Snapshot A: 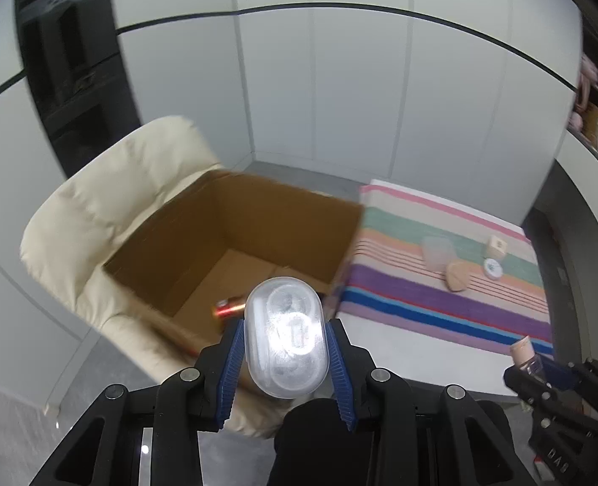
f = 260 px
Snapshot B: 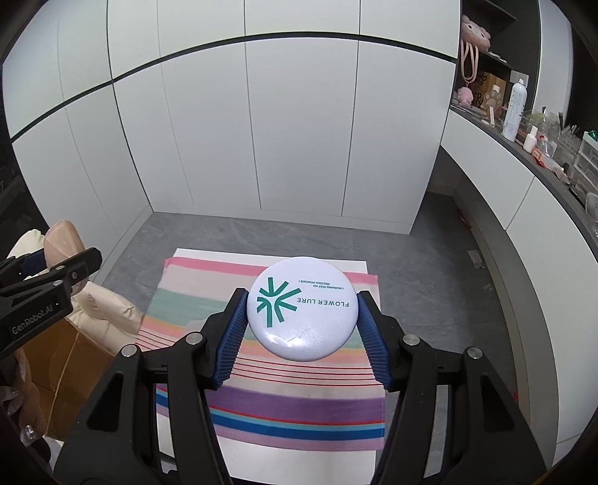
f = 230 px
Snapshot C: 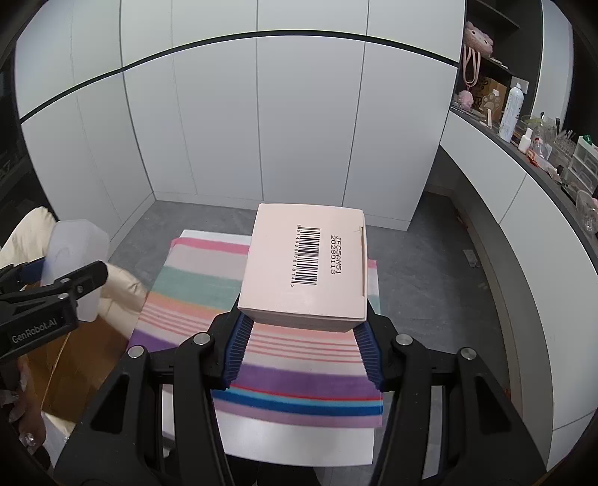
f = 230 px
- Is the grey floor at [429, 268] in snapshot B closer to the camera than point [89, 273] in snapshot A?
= nope
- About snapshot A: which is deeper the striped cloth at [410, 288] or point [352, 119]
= point [352, 119]
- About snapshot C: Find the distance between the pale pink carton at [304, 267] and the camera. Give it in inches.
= 3.5
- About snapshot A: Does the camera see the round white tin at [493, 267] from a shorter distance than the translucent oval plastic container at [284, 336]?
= nope
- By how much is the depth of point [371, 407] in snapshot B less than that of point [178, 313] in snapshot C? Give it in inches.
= 5.0
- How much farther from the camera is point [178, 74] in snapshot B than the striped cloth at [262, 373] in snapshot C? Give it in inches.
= 16.6
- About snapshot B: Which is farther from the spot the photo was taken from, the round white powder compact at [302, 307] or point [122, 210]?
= point [122, 210]
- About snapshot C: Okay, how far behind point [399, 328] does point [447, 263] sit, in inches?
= 10.4
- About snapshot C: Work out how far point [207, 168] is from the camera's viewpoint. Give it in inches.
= 50.1
